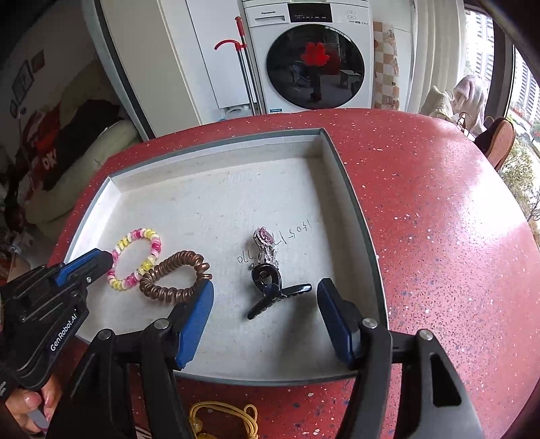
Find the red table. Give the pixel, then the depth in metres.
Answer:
[439, 236], 0.136 metres

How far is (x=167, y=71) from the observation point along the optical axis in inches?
22.68

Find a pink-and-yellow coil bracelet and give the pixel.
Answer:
[135,258]

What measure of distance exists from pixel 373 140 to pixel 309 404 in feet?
0.924

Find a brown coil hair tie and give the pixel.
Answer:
(174, 277)

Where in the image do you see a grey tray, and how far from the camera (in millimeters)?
(358,216), 126 millimeters

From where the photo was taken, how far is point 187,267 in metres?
0.157

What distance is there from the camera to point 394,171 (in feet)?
0.618

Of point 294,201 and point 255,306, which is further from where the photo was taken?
point 294,201

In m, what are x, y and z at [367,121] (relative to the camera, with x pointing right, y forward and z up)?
(0.156, 0.255, 0.167)

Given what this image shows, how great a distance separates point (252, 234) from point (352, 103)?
44.00 inches

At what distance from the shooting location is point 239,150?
0.212 meters

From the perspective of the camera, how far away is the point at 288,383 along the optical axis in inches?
3.04

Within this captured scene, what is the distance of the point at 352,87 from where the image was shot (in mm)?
817

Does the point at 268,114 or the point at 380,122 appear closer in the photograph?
the point at 380,122

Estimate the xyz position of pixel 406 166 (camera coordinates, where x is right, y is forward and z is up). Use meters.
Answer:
(0.164, 0.190, 0.074)

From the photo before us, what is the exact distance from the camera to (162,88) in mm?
641

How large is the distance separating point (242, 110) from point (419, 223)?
3.789 feet

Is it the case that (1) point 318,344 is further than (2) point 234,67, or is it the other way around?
(2) point 234,67

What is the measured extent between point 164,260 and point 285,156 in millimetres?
161

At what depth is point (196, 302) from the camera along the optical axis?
0.302ft

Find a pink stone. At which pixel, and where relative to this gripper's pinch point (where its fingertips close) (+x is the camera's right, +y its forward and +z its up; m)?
(265, 236), offset (0.000, 0.022, 0.032)
